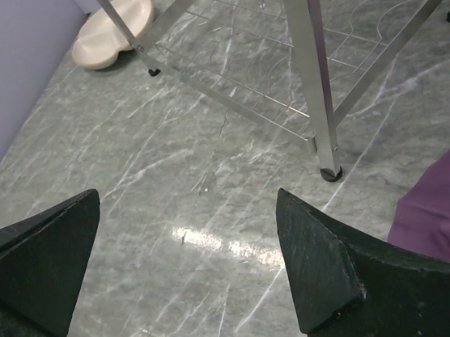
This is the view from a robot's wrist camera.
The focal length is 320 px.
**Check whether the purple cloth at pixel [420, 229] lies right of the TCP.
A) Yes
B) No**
A

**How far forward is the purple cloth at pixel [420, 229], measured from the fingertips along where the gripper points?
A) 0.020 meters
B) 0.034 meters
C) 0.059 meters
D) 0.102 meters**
C

